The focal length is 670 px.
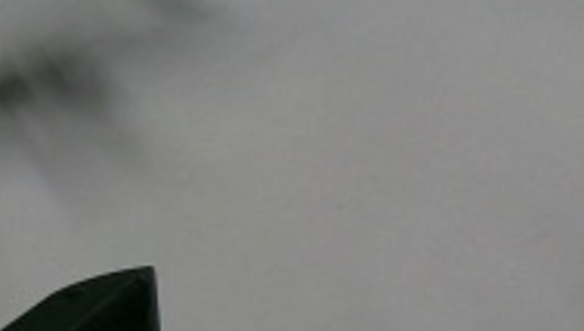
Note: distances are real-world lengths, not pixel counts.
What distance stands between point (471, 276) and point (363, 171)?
0.067 meters

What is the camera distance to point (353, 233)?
0.734ft

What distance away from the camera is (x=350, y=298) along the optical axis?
205 mm

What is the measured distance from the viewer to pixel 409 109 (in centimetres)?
25.8

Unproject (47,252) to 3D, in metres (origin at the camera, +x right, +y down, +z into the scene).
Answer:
(-0.097, 0.036, 0.290)

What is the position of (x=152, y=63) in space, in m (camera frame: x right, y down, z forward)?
(-0.069, -0.052, 0.373)

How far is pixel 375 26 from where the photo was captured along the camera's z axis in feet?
1.016

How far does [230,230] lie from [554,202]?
117mm

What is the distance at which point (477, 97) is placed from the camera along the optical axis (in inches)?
9.69

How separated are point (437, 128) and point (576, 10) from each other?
78 millimetres

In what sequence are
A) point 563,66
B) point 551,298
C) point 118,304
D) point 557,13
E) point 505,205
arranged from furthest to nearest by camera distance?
point 557,13, point 563,66, point 505,205, point 551,298, point 118,304

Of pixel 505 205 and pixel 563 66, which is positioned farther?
pixel 563 66

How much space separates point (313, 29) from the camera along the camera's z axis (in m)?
0.331

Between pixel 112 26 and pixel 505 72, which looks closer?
pixel 505 72

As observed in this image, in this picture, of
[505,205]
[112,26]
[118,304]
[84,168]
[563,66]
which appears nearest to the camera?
[118,304]

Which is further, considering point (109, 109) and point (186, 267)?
point (109, 109)

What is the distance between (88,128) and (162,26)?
8.3 centimetres

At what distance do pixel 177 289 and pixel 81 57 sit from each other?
0.711 ft

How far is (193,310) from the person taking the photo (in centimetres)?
23.0

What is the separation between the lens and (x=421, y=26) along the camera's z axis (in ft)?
0.967

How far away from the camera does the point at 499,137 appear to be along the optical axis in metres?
0.226

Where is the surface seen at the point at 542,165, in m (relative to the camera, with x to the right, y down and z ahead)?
(0.081, -0.001, 0.209)

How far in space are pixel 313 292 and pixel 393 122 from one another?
7.8 cm
